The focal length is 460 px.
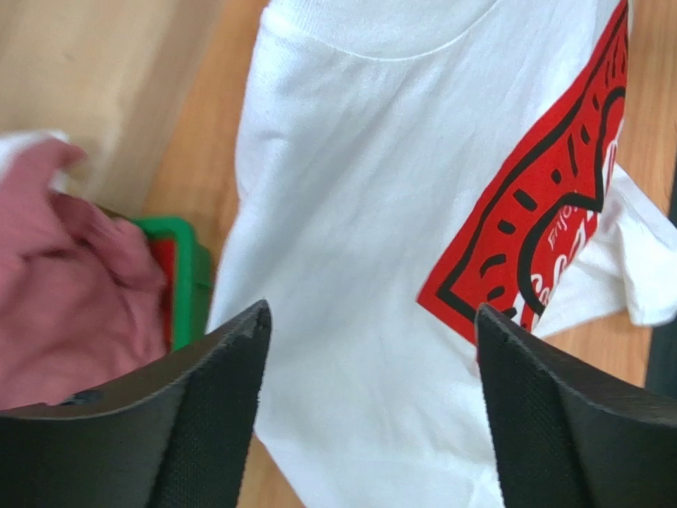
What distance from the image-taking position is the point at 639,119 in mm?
348

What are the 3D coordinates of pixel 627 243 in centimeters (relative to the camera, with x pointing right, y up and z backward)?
(20.6, 0.8, -30.9)

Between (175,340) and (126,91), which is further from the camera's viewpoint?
(126,91)

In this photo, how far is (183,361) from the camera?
9.9 cm

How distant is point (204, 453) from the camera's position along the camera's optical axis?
9.6cm

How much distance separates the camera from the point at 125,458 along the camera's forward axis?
2.59 inches

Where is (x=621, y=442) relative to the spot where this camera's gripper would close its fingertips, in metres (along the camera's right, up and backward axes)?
(0.027, -0.005, 0.090)

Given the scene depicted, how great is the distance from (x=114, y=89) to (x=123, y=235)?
205mm

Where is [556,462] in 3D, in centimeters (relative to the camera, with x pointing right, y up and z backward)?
(4.0, -3.8, -8.0)

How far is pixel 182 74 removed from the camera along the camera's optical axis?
0.445 m

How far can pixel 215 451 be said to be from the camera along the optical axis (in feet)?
0.332

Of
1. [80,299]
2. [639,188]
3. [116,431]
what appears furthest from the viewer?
[639,188]

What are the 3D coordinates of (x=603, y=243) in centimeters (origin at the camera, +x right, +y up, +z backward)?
(19.5, 0.8, -32.1)

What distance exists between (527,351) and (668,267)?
271 mm

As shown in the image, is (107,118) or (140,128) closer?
(140,128)

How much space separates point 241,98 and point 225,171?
2.85 inches

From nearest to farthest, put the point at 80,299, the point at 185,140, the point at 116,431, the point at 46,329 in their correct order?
the point at 116,431
the point at 46,329
the point at 80,299
the point at 185,140

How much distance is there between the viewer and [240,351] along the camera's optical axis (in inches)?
4.60

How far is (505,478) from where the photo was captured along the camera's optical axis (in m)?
0.112

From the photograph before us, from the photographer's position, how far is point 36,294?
0.272 m

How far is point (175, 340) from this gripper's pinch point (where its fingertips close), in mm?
233

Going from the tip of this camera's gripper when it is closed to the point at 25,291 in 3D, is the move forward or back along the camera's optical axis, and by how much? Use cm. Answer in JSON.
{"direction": "forward", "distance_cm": 11.9}

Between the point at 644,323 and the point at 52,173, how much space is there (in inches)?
15.81

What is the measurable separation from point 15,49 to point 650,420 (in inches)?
24.95

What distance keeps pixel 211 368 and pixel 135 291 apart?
28.9cm

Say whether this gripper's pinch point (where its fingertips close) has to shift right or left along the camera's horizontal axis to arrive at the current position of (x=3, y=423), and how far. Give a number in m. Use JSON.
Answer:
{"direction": "left", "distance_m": 0.043}

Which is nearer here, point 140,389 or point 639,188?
point 140,389
